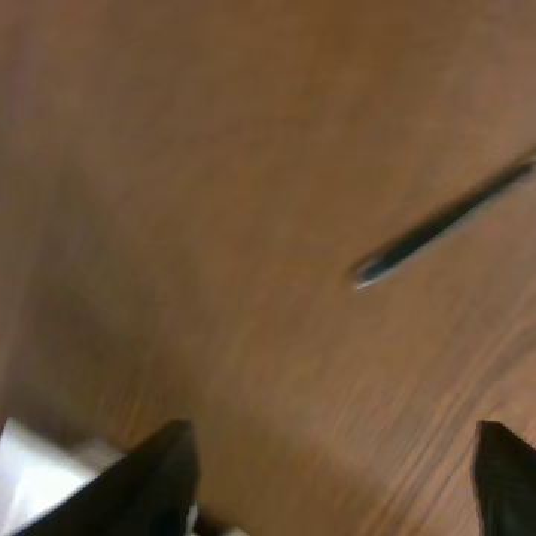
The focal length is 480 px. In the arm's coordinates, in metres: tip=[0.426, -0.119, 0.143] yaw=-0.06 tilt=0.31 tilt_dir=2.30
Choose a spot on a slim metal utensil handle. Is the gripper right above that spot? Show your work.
Slim metal utensil handle: pixel (408, 244)
Going straight down, the gripper lands at: (398, 274)
Error right in the picture ≈ 0.005 m
Error up in the picture ≈ 0.015 m
Picture right, in the arm's axes = (cos(yaw), sin(yaw)) = (cos(-0.06), sin(-0.06)) = (0.998, -0.060)
Picture up, in the arm's axes = (-sin(yaw), cos(yaw)) = (0.060, 0.998)
Move = error right × picture right + error up × picture up = 0.005 × (0.998, -0.060) + 0.015 × (0.060, 0.998) = (0.006, 0.015) m
New position = tip + move = (0.426, -0.119) + (0.006, 0.015) = (0.432, -0.104) m
Distance to move = √(0.006² + 0.015²) = 0.016 m
Lined up (within 0.02 m)? 0.016 < 0.02, so yes
